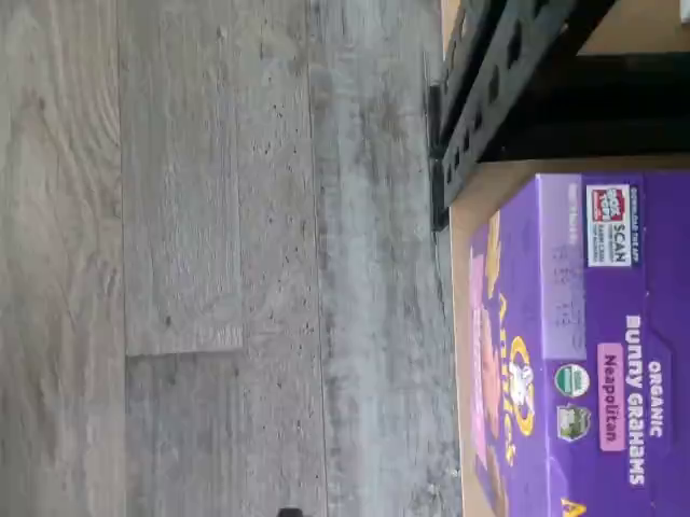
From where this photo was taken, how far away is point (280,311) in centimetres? It's about 47.6 centimeters away.
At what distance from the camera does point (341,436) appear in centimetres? 46.7 centimeters from the camera.
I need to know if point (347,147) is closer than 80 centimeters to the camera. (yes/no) Yes
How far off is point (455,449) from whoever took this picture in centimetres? Close to 46.4 centimeters.
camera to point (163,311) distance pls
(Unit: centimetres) Roughly 47.9 centimeters.
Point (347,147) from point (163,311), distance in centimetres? I get 18.3 centimeters.
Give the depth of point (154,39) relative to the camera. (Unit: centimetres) Looks like 49.8 centimeters.
